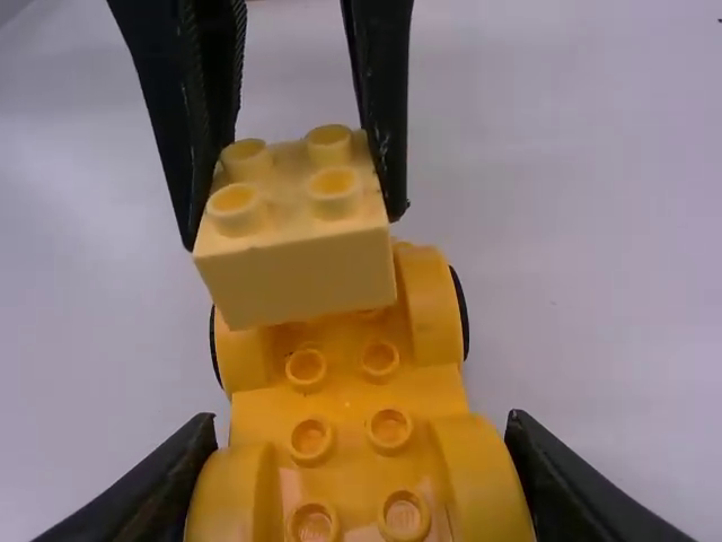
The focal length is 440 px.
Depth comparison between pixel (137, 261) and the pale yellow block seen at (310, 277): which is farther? Pixel (137, 261).
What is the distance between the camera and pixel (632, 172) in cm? 16.9cm.
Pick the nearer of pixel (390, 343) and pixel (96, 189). Pixel (390, 343).
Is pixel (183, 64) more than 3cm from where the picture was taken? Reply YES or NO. YES.
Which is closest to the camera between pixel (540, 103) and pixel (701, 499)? Pixel (701, 499).
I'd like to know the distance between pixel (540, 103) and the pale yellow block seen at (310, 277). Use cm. 18.0cm.
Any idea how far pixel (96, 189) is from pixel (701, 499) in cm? 23.1cm.
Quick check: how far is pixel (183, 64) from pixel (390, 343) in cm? 6.8cm.
